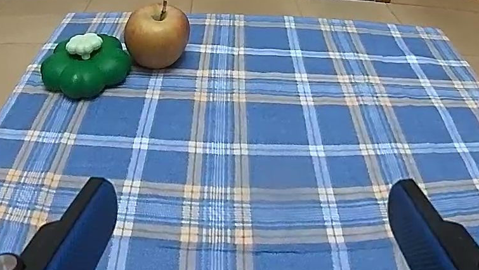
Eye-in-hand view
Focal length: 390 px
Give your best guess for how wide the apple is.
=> Approx. 69 mm
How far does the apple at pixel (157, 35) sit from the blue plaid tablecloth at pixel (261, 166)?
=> Approx. 165 mm
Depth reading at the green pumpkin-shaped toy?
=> Approx. 356 mm
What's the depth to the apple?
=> Approx. 378 mm
